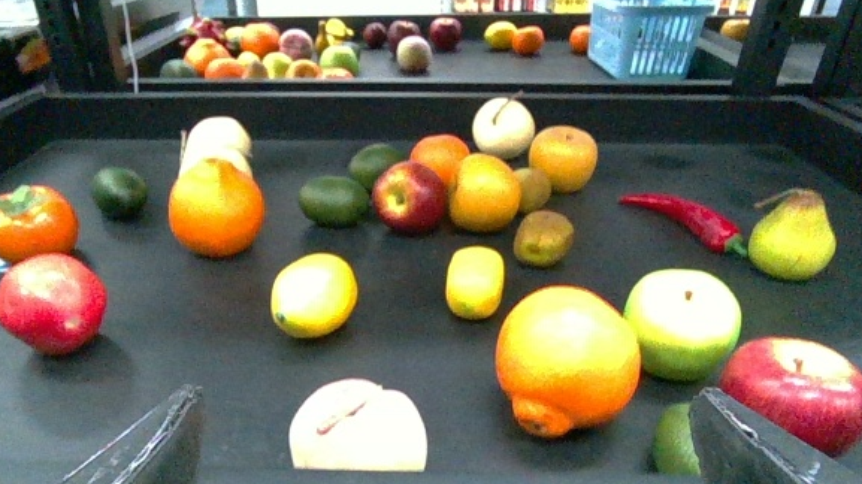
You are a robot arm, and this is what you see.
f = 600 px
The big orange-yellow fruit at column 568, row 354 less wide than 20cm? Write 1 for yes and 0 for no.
1
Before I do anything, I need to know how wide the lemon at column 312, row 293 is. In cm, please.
7.4
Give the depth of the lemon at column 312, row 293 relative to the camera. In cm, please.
49.3
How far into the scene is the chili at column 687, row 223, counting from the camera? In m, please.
0.685
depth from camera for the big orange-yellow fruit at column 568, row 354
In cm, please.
37.6
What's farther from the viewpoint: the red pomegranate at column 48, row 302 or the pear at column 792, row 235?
pear
